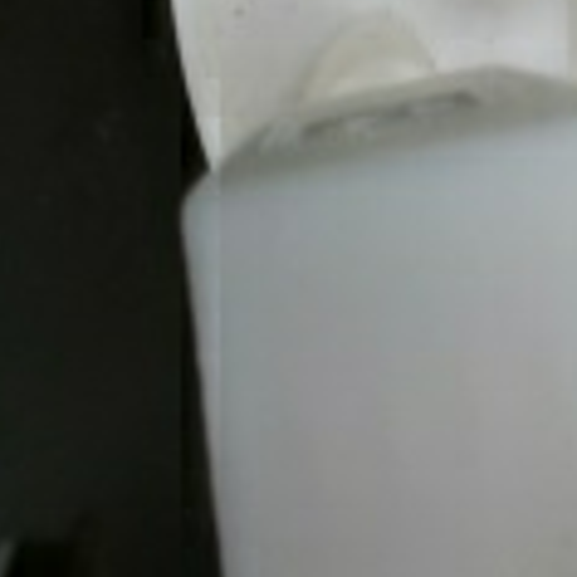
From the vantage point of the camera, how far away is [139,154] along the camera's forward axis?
6.42 inches

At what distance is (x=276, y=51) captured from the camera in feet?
0.49

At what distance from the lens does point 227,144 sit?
0.502 ft

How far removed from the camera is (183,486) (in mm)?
179

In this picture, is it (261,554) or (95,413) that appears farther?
(95,413)

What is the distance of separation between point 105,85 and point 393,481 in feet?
0.37

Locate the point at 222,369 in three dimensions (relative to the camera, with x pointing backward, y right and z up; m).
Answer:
(-0.062, -0.005, -0.004)

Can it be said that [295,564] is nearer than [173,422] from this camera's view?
Yes

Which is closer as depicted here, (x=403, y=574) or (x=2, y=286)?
(x=403, y=574)

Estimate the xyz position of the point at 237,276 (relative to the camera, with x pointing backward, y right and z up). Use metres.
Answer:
(-0.060, -0.004, 0.001)

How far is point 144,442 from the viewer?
0.18 m

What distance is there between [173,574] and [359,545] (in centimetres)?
12.6

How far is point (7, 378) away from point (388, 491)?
0.13 m

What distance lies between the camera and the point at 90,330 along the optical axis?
6.73 inches

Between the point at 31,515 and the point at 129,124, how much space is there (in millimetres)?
57

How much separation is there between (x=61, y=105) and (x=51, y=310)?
1.03 inches

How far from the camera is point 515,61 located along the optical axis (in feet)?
0.49

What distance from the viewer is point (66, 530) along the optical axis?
180 mm

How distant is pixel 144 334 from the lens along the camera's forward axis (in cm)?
17.1

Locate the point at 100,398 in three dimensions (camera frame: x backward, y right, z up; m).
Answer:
(-0.174, -0.042, -0.014)

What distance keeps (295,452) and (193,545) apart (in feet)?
0.41
